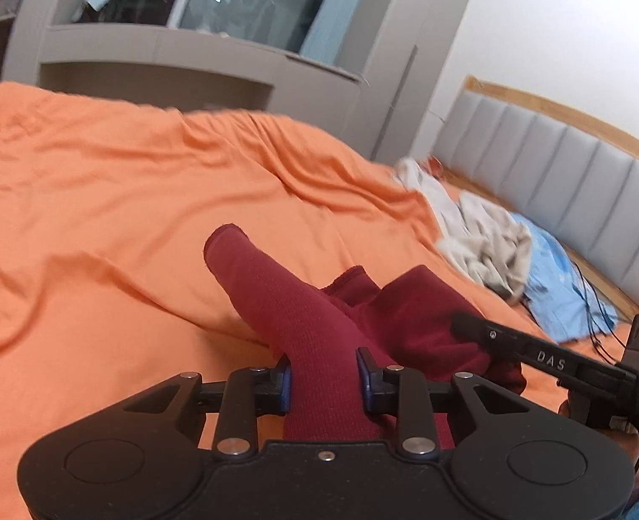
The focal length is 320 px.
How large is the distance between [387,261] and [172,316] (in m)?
0.37

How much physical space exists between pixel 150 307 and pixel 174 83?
1655 mm

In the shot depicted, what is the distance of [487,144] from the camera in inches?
48.27

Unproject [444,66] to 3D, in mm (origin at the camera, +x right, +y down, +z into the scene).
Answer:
(847, -1355, 1763)

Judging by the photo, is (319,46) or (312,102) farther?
(319,46)

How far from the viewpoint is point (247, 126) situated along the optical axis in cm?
79.7

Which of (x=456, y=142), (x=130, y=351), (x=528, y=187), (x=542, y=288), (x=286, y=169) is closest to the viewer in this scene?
(x=130, y=351)

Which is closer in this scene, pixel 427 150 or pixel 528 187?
pixel 528 187

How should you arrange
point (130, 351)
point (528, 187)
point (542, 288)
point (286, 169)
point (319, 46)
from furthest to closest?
point (319, 46) > point (528, 187) > point (286, 169) > point (542, 288) > point (130, 351)

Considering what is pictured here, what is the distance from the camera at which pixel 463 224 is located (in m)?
0.81

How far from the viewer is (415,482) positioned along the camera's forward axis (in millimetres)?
46

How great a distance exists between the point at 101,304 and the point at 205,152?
0.55 m

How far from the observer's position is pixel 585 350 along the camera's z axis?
0.51m

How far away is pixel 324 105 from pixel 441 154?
733mm

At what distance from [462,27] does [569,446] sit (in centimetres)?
246.6

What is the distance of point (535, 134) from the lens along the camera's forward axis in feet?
3.33

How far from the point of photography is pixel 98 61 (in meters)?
1.09

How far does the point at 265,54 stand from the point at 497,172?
129.4 centimetres

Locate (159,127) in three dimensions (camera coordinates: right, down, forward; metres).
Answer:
(-0.416, -0.349, 0.700)

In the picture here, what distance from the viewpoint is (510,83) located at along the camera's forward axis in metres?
1.32

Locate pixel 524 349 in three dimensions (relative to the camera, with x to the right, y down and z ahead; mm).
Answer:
(122, 52, 154)

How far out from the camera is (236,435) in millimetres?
64

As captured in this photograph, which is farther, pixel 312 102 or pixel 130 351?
pixel 312 102
